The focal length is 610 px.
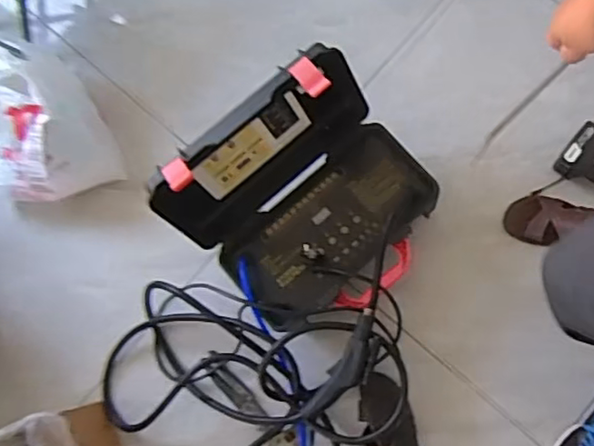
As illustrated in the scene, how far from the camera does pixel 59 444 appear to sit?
1.105 metres

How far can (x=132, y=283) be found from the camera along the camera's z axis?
4.708 feet

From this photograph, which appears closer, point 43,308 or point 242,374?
point 242,374

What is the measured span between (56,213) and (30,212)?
0.049 metres

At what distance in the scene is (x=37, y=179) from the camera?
135.1cm

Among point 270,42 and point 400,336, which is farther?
point 270,42

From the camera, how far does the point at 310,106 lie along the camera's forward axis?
1.175 metres

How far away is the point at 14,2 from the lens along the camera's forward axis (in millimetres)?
1570

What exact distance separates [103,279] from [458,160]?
2.719ft

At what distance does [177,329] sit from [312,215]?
1.215 ft

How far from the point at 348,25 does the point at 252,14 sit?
228 millimetres

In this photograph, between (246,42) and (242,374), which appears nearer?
(242,374)

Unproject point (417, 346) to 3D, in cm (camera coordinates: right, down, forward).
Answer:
(24.3, 24.8, 120.1)

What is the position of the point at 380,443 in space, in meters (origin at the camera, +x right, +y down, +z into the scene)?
(0.159, 0.418, 1.143)

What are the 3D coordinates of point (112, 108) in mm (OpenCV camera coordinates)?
(-399, -253, 1421)

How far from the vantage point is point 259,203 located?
47.92 inches

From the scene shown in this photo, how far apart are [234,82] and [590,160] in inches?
32.18

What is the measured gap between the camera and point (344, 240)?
119.9 centimetres

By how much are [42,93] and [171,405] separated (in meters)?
0.687

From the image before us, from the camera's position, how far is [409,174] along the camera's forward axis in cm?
118.6

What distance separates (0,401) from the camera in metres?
1.371
